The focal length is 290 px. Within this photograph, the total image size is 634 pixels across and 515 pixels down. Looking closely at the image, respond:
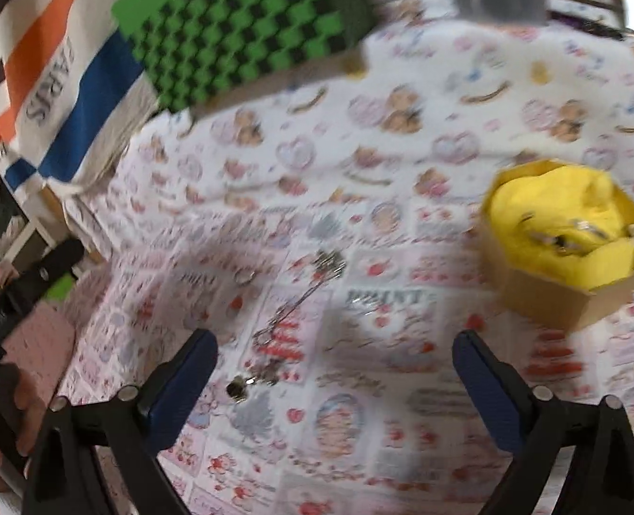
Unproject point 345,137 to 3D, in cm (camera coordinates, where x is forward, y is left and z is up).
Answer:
(21.4, -2.2, 9.4)

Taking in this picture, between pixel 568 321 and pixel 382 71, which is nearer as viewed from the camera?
pixel 568 321

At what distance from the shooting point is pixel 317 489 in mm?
117

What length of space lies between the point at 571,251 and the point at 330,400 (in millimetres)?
174

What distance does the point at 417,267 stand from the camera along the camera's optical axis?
19.5 centimetres

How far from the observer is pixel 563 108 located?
0.427 ft

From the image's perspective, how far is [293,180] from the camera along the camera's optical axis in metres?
0.269

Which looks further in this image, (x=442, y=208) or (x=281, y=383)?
(x=442, y=208)

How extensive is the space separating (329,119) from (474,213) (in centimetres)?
13.7

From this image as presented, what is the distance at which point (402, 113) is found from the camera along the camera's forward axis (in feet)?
0.604

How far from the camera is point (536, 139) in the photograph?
0.159 metres

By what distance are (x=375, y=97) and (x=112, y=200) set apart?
471 mm

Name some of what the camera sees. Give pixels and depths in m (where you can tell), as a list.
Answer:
- desk [433,489]: 0.098 m
- cardboard box [561,294]: 0.108 m
- small ring [242,280]

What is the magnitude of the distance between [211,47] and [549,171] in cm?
26.3

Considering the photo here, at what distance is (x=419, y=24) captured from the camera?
14.9cm

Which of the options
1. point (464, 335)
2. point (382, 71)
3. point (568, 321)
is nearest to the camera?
point (464, 335)

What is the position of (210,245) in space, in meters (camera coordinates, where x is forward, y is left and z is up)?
(0.302, 0.116, 0.012)

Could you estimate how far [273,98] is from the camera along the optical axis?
0.204 meters
